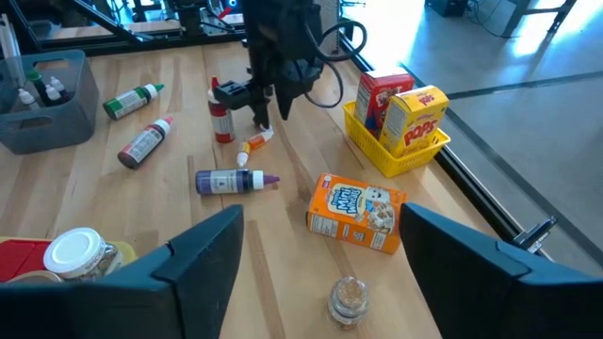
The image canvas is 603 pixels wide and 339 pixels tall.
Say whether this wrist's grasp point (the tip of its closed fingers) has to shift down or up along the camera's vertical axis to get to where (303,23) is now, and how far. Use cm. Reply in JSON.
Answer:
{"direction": "up", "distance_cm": 18.7}

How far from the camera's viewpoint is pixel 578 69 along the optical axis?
2503mm

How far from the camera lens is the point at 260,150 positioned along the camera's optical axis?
526mm

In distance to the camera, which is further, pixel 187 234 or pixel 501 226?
pixel 501 226

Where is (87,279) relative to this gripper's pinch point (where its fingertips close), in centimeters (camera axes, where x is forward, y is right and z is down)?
(16.5, -20.3, 8.4)

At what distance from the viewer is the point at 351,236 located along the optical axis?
0.396m

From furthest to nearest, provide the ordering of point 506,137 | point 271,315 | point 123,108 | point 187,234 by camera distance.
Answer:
point 506,137 → point 123,108 → point 271,315 → point 187,234

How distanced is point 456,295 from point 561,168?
219.6 cm

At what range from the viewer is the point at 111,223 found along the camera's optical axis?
16.40 inches

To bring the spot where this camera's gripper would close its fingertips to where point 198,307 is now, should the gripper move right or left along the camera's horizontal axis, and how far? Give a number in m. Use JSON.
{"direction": "left", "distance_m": 0.033}

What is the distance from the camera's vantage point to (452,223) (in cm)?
8.7

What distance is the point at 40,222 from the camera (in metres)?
0.414

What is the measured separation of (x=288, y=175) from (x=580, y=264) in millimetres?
1558

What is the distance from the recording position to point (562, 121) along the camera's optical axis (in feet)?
6.642

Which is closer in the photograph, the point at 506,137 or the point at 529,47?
the point at 506,137

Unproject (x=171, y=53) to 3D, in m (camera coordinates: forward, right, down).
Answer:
(0.759, -0.320, -0.282)

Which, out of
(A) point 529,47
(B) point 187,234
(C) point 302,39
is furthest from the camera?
(A) point 529,47

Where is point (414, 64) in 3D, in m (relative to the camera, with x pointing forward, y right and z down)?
(2.477, 0.932, -0.828)

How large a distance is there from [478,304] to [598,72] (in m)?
3.465

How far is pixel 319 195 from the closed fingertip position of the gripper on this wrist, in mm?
302

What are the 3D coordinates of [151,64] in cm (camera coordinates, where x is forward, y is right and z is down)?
(72.0, -35.0, -24.1)

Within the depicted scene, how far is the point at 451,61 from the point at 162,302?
293.1cm

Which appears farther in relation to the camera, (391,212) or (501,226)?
(501,226)

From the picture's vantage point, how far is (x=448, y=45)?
2729 millimetres

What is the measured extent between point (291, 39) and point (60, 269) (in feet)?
1.081

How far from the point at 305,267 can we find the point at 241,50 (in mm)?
599

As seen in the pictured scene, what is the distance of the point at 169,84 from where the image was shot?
2.168ft
